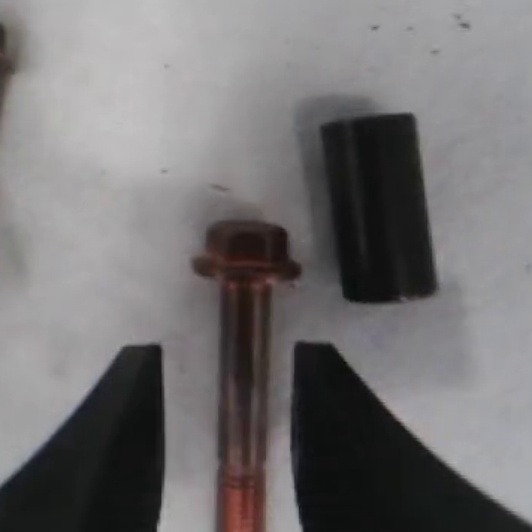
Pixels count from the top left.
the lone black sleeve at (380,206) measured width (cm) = 1.7
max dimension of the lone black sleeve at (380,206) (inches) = 1.3
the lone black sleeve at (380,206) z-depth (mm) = 131
